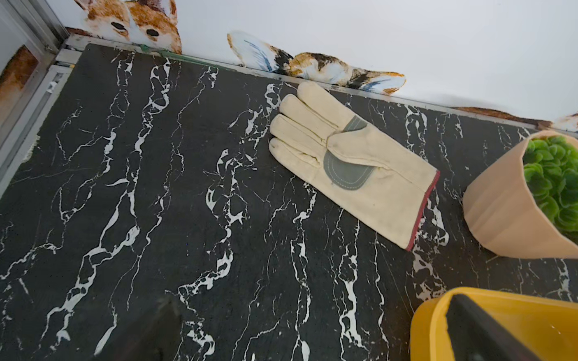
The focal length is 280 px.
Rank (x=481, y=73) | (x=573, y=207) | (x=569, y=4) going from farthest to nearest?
(x=481, y=73) → (x=569, y=4) → (x=573, y=207)

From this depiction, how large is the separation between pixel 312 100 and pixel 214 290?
26.4cm

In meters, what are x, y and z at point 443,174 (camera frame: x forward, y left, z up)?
(0.403, -0.238, 0.010)

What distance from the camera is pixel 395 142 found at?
0.398m

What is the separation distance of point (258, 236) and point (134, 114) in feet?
0.739

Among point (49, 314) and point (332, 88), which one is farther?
point (332, 88)

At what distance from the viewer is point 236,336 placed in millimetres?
308

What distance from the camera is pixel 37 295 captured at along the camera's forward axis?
0.999 feet

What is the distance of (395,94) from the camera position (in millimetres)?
468

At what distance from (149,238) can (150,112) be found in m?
0.159

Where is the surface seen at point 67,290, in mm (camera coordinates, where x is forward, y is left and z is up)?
(308, 218, -100)

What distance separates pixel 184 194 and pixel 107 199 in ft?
0.266

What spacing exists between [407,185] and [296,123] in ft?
0.585

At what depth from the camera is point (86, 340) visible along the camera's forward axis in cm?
29.6

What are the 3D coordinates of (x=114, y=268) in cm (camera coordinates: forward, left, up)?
(31.9, 18.0, -8.4)

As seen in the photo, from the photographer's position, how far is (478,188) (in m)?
0.348

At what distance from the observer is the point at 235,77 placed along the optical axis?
1.382 ft

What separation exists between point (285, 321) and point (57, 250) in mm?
248

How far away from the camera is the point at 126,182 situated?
35.0 cm

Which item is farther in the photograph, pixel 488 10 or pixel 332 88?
pixel 332 88

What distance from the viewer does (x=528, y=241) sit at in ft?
0.954

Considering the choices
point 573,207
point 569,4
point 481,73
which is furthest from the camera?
point 481,73

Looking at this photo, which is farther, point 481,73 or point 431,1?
point 481,73
